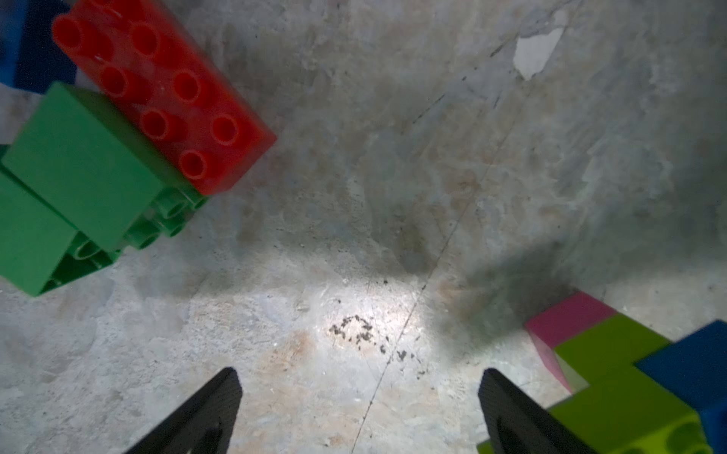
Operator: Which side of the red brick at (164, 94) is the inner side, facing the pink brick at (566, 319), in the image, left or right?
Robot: right
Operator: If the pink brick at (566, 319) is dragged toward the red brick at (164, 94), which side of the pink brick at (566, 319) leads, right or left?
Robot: left
